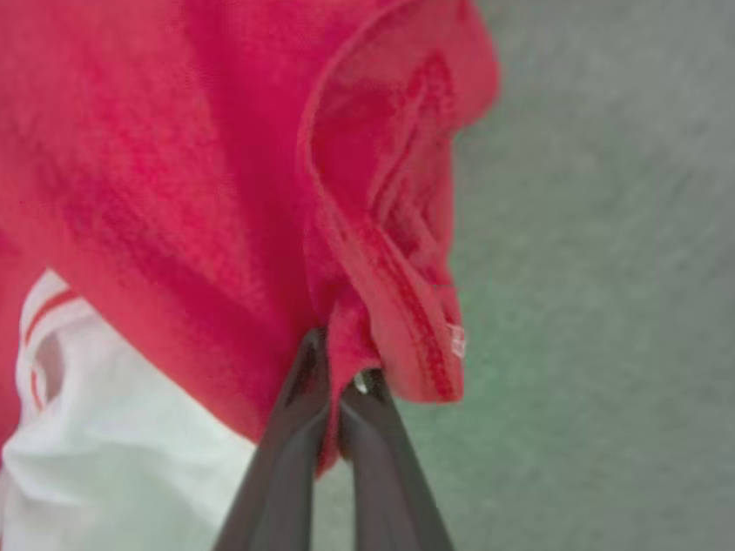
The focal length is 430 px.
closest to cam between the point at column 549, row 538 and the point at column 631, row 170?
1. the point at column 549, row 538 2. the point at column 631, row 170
2.
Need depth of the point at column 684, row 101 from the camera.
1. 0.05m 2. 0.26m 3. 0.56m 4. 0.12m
4.
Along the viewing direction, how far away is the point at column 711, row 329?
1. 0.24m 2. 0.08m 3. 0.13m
3.
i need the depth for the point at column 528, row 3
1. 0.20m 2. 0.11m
2.
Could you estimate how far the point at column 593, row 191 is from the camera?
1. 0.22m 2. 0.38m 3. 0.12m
3.
